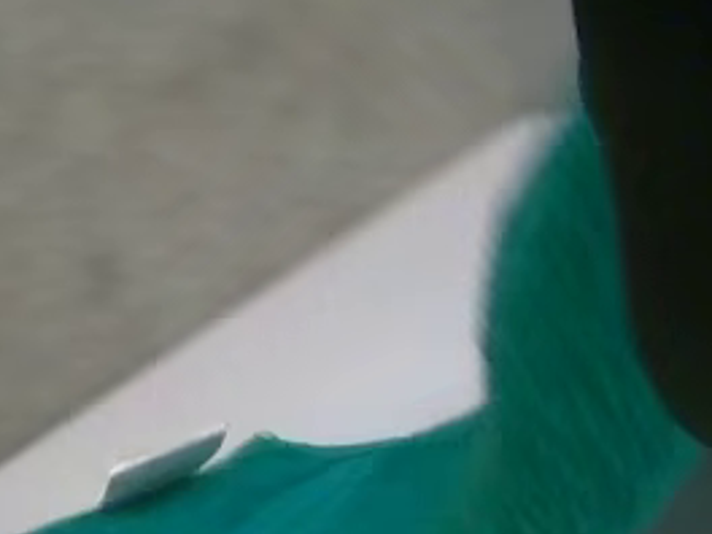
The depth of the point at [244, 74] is 76.7 centimeters.
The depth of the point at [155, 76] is 71.5 centimeters.
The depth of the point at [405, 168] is 87.3 centimeters.
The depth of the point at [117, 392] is 67.7 centimeters.
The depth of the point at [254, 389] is 62.1 centimeters.
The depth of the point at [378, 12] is 85.9 centimeters.
